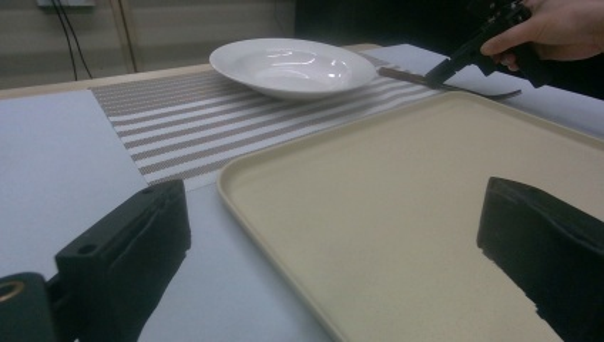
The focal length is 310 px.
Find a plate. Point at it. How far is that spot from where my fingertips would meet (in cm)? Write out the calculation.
Where the fingertips would meet: pixel (330, 188), depth ≈ 11.2 cm
Plate: pixel (297, 69), depth ≈ 45.3 cm
Forward = object depth - fingertip depth = 45.3 - 11.2 = 34.1 cm
Right of the fingertips ≈ -1.6 cm
Down from the fingertips ≈ -15.6 cm
Distance = sqrt(forward^2 + right^2 + down^2) = sqrt(34.1^2 + (-1.6)^2 + (-15.6)^2) = 37.5 cm
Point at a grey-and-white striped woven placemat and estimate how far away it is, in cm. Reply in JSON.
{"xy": [191, 120], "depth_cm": 31.9}
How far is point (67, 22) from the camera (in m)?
1.12
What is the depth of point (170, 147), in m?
0.28
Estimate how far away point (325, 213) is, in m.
0.22
